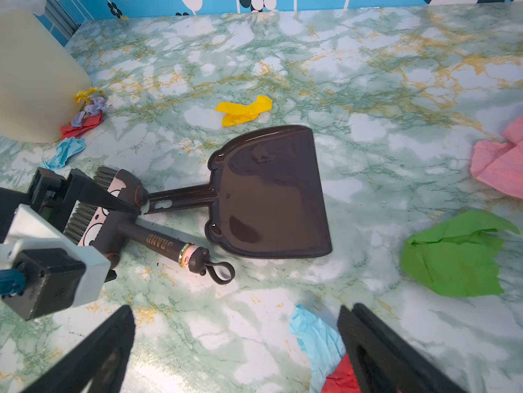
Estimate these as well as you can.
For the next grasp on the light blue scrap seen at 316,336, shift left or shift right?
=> right
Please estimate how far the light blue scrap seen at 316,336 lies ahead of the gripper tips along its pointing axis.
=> 2.4 in
